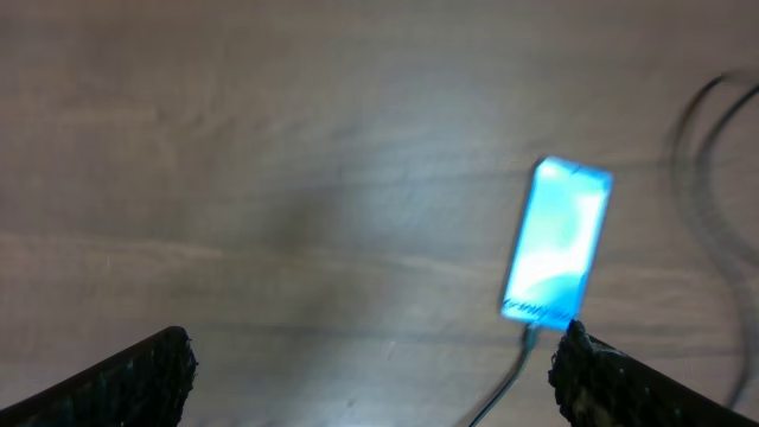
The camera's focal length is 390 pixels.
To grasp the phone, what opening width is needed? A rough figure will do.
I'd put it at 0.08 m.
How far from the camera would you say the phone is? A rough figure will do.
Estimated at 0.37 m.
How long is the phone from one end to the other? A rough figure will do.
It measures roughly 0.16 m.
